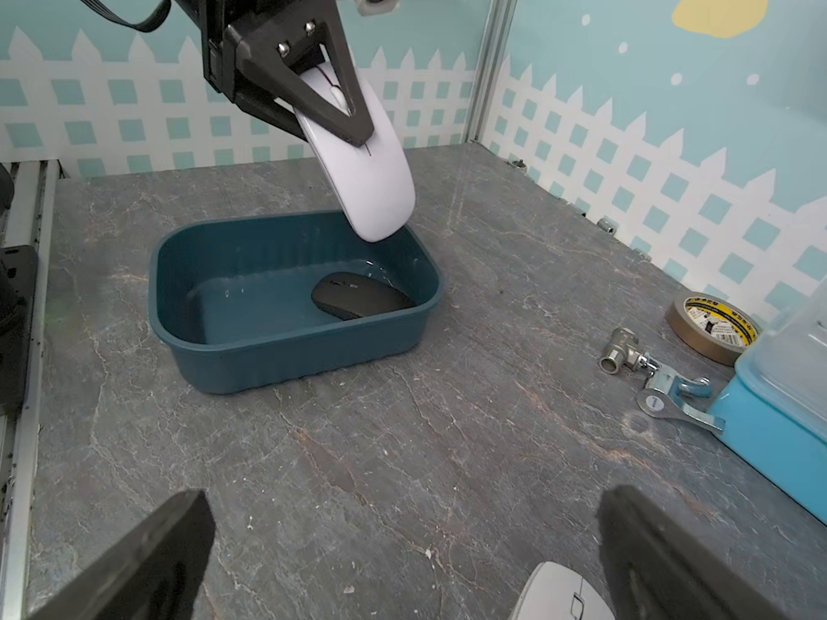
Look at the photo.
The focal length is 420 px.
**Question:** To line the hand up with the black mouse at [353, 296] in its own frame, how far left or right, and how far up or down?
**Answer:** 5.5 cm to the left and 10.8 cm down

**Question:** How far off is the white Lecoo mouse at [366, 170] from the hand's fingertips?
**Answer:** 21.1 cm

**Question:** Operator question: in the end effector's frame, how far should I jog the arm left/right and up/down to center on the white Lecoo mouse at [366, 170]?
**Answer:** 2.7 cm to the left and 3.1 cm up

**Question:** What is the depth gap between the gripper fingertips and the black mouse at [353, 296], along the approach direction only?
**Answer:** 30.8 cm

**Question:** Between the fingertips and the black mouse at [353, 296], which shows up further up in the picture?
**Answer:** the black mouse at [353, 296]

